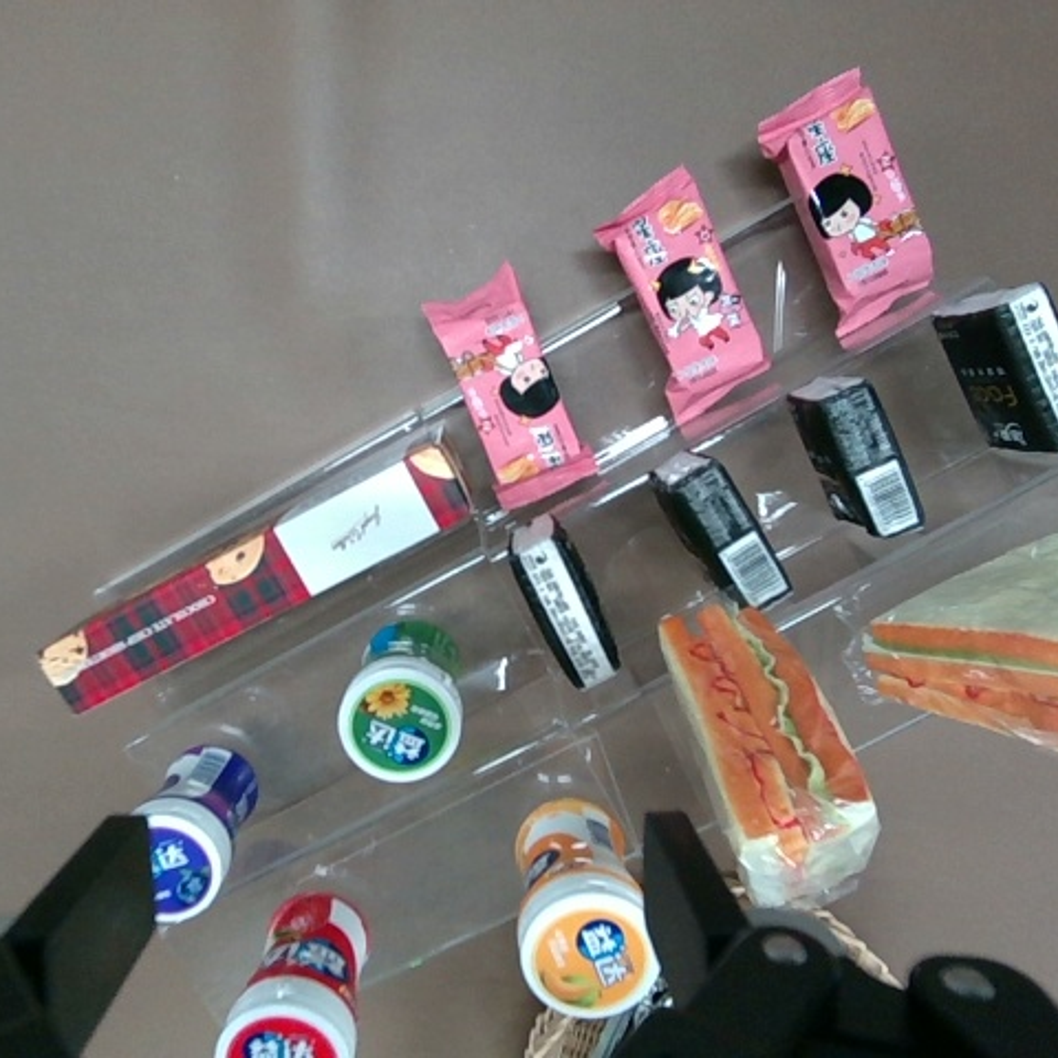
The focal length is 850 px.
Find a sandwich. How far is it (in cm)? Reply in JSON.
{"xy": [785, 776], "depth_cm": 30.8}
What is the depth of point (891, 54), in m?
0.487
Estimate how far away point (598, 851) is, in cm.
36.0
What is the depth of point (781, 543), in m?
0.525
